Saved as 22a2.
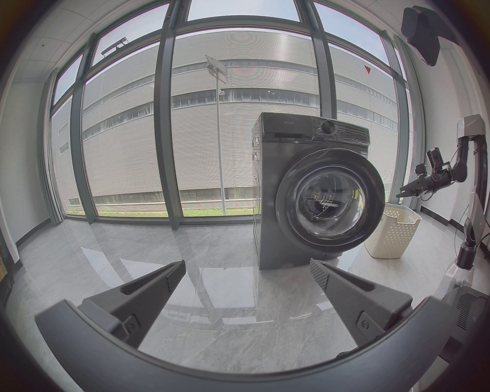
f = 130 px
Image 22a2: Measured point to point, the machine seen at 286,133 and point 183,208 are 119 centimetres apart.
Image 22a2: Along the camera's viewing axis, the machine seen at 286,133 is 47 centimetres out.
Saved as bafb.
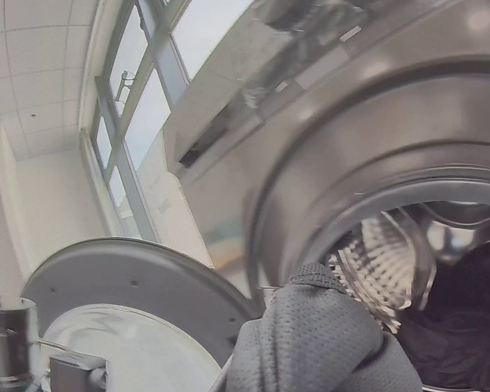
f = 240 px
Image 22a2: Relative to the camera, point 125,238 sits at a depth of 98 centimetres.
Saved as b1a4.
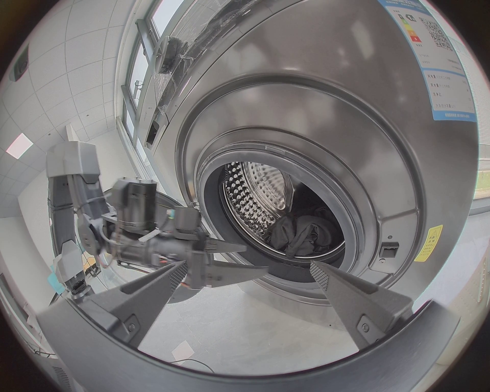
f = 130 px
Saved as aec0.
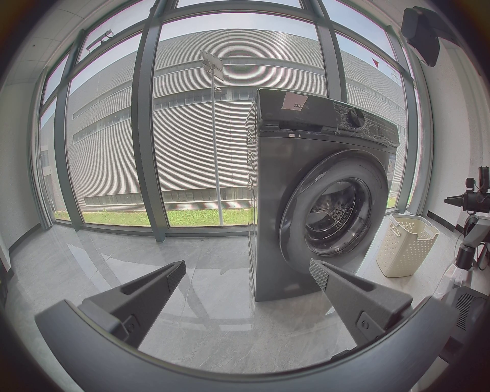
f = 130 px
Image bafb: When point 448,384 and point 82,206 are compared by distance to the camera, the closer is point 448,384.
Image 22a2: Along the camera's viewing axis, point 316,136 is 48 centimetres out.
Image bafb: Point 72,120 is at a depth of 283 centimetres.
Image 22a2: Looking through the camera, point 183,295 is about 57 centimetres away.
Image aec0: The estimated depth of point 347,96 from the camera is 70 centimetres.
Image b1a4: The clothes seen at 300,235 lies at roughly 31 centimetres from the camera.
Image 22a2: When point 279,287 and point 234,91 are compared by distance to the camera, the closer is point 279,287.
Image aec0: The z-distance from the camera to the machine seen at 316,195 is 36 centimetres.
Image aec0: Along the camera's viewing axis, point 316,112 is 27 centimetres out.
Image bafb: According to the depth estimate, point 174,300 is 26 centimetres from the camera.
